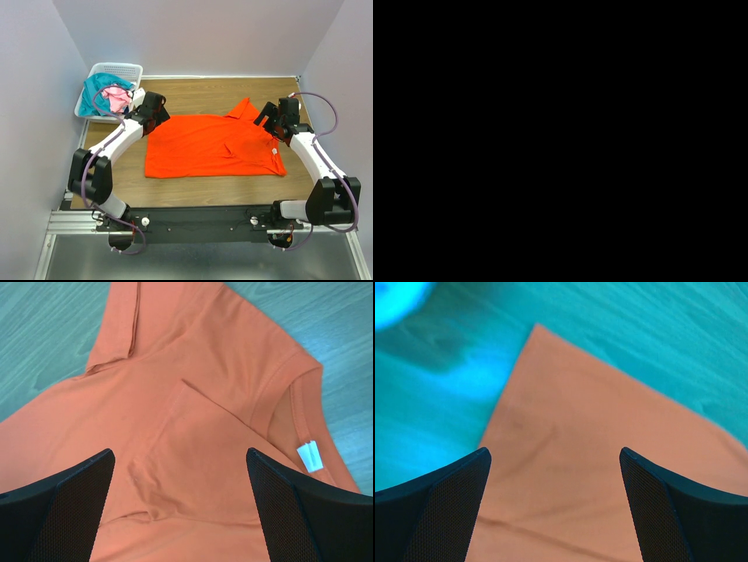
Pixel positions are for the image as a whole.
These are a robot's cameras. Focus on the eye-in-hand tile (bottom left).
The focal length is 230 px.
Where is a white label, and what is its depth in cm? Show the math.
Pixel: (309, 456)
Edge pixels: (305, 443), (316, 470)
Size in pixels = √((316 − 305)² + (470 − 443)²) = 29 px
True size ≈ 2.8 cm
Depth = focal length × true size / size in pixels = 230 × 2.8 / 29 = 22.2 cm
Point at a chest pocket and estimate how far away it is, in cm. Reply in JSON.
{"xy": [193, 452], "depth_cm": 28.3}
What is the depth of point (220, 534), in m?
0.285
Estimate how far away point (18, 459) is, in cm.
40.2
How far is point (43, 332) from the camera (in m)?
0.341
